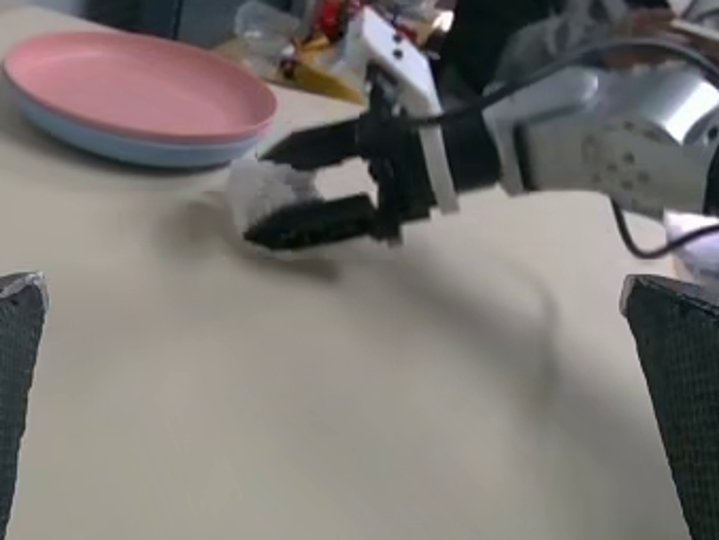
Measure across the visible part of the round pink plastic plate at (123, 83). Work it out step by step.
Physical span ≈ 19.0 cm
Opposite edges: (5, 60), (272, 113)
Apparent span = √((272 − 5)² + (113 − 60)²) = 272 px
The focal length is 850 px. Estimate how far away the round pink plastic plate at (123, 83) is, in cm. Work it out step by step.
Depth = focal length × physical span ÷ apparent span = 850 × 19.0 ÷ 272 = 59.4 cm
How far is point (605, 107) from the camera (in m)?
0.40
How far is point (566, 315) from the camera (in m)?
0.48
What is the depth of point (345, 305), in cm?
44.1
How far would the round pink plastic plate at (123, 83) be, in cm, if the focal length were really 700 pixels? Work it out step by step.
Depth = focal length × physical span ÷ apparent span = 700 × 19.0 ÷ 272 = 48.9 cm
